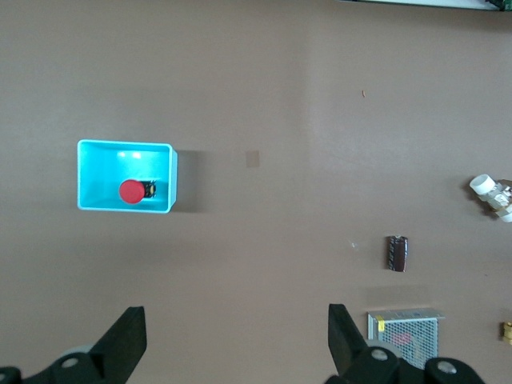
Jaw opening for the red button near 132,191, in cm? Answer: Close to 3.7 cm.
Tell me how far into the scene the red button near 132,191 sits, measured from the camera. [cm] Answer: About 47.2 cm from the camera.
